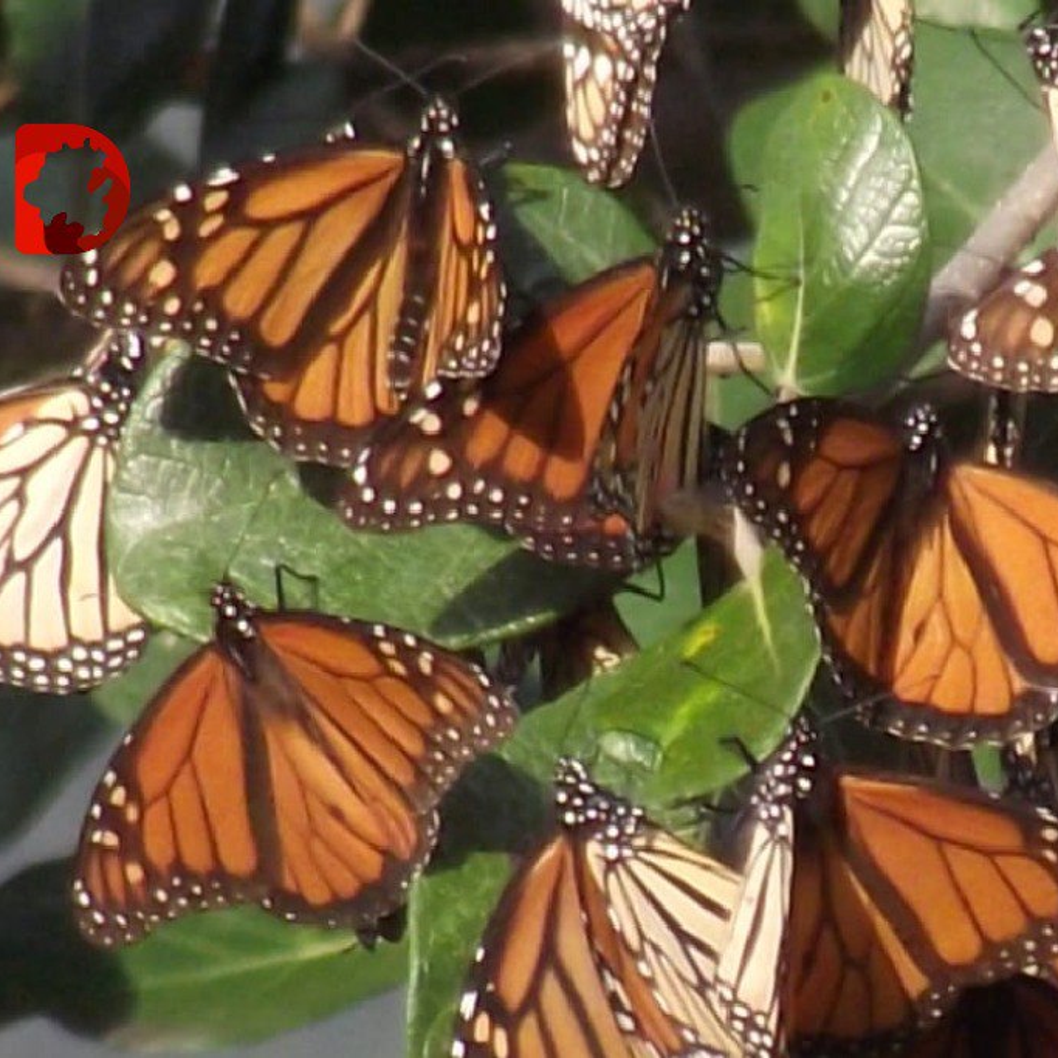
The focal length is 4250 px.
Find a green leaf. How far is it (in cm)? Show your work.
Location: (278, 522)
Opposite edges: (118, 474), (550, 617)
Span in the image = sqrt((550 - 118)**2 + (617 - 474)**2) = 455 px
Real span ~ 6.5 cm
Depth = focal length * real span / span in the image = 4250 * 6.5 / 455 = 60.7 cm
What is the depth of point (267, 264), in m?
0.60
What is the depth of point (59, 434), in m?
0.68
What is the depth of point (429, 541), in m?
0.61
